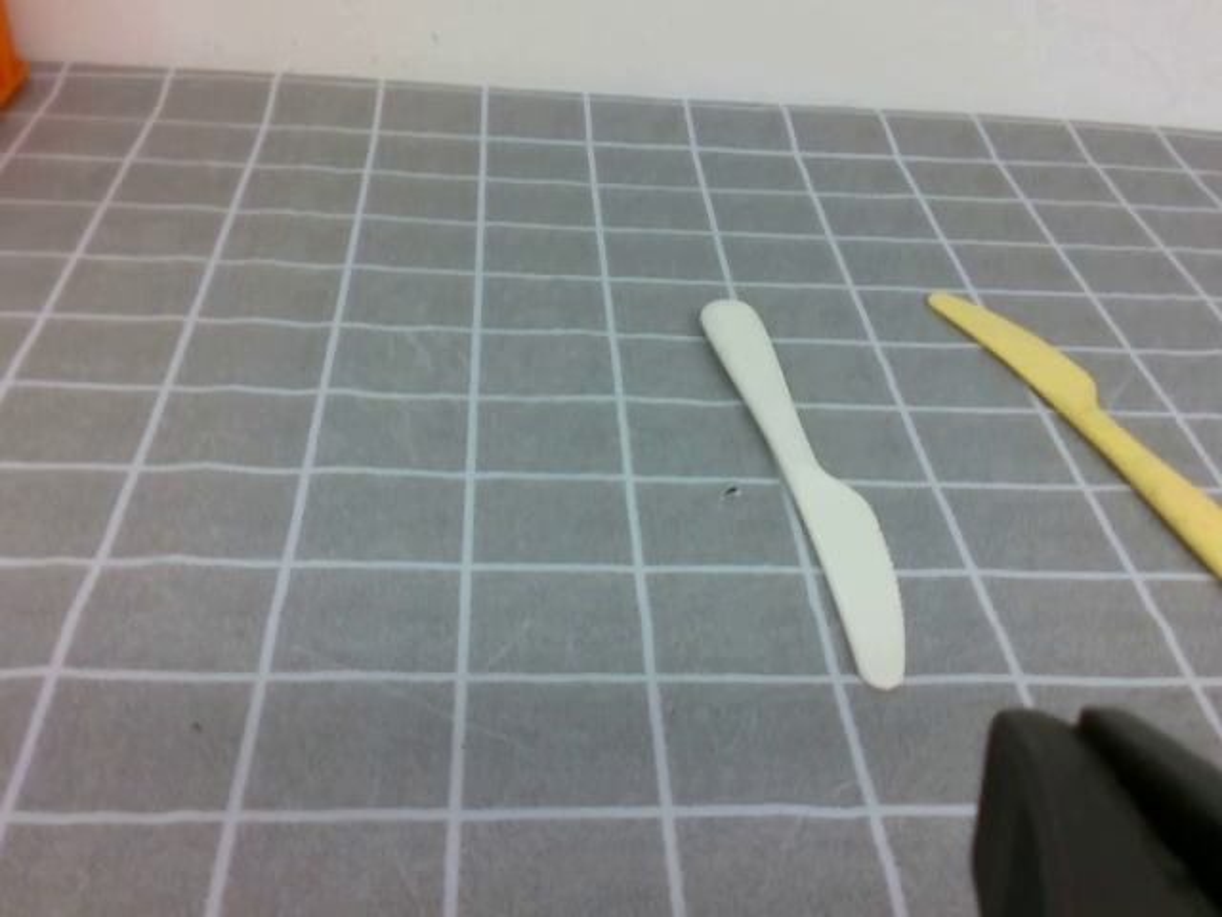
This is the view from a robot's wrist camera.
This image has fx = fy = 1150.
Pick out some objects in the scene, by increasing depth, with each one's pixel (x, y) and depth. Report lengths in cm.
1. white plastic knife: [846, 535]; 34.8 cm
2. yellow plastic knife: [1053, 375]; 41.5 cm

